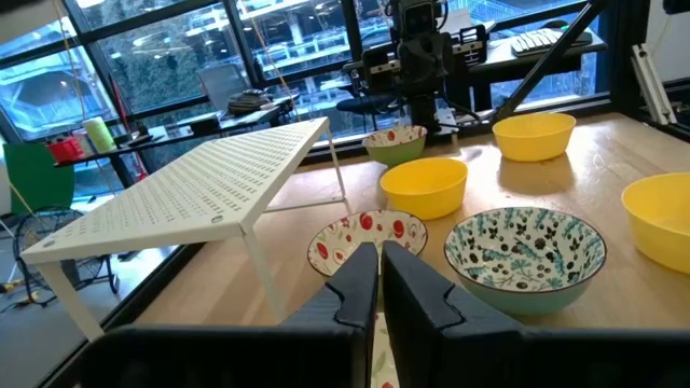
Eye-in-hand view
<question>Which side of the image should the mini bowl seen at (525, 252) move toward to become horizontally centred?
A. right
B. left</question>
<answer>B</answer>
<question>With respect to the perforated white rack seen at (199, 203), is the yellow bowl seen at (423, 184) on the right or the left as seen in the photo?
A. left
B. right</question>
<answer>B</answer>
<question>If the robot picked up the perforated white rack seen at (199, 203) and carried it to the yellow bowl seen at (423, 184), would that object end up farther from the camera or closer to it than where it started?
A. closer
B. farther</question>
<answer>B</answer>
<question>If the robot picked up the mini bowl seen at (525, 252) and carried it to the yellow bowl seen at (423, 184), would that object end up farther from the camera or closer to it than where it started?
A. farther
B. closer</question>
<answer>A</answer>
